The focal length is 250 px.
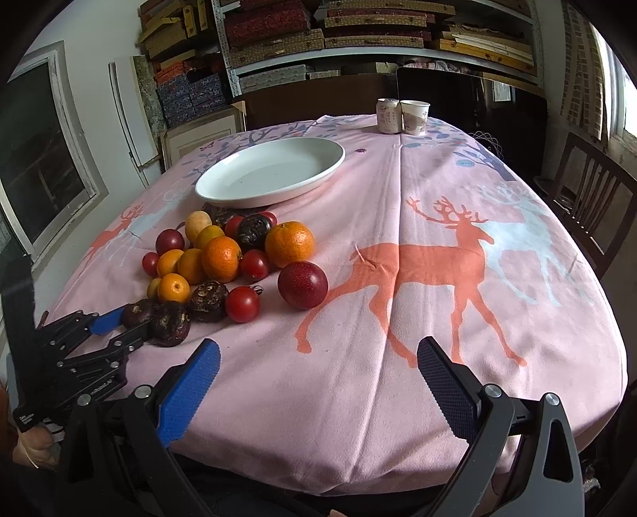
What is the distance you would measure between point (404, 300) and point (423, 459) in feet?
0.40

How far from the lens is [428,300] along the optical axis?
0.599 feet

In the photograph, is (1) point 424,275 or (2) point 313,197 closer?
(1) point 424,275

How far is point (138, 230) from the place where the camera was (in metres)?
0.37

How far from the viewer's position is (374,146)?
1.501ft

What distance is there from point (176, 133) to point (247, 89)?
1.802 feet

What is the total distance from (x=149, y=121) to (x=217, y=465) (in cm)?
189.7

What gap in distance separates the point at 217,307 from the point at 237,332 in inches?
1.13

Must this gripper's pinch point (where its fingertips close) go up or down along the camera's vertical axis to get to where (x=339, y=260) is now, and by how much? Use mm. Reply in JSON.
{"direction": "up", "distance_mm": 47}

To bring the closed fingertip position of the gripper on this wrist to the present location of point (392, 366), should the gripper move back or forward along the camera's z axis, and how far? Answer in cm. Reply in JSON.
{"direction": "forward", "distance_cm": 1.9}

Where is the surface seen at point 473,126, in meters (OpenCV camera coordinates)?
(0.952, -0.900, 1.099)

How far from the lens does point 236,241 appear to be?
241mm

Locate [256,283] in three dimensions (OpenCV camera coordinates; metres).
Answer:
(-0.060, 0.012, 0.227)

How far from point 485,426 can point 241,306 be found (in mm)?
179

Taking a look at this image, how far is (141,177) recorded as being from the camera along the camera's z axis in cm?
121.5

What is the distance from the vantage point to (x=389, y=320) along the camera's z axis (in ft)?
0.58

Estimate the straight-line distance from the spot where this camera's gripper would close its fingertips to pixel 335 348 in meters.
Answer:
0.04

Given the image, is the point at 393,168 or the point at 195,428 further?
the point at 393,168

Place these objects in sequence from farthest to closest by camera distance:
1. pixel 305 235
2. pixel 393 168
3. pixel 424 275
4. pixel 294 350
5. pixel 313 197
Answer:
pixel 393 168 → pixel 313 197 → pixel 305 235 → pixel 424 275 → pixel 294 350

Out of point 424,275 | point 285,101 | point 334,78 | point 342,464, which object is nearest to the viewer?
point 342,464

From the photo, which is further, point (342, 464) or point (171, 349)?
point (171, 349)

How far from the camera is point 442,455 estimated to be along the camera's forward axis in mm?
96

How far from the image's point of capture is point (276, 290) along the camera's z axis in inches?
8.58

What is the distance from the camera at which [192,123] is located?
1204 millimetres

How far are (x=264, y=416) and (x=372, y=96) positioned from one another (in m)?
1.41

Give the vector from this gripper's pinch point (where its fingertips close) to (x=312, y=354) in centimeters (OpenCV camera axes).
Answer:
(-0.6, 2.1, 3.2)

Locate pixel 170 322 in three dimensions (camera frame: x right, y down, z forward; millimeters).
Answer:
(-130, 45, 182)
